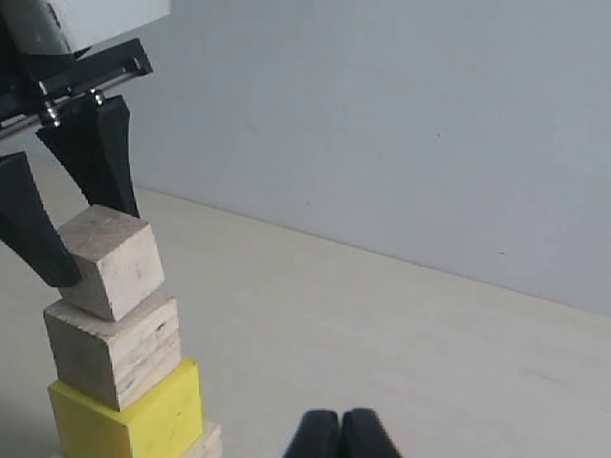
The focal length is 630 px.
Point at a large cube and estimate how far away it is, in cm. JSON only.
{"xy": [111, 360], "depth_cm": 32.0}
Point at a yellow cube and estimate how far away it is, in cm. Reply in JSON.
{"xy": [128, 447], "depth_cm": 34.6}
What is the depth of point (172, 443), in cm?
38.2
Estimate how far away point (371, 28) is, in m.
0.652
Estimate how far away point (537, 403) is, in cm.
57.3
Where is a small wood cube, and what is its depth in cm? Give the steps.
Location: (111, 245)
Edges: (110, 208), (113, 319)
Size in pixels = √((113 − 110)² + (319 − 208)²) = 111 px
True size ≈ 6.1 cm
Depth = focal length × true size ÷ size in pixels = 630 × 6.1 ÷ 111 = 34.6 cm
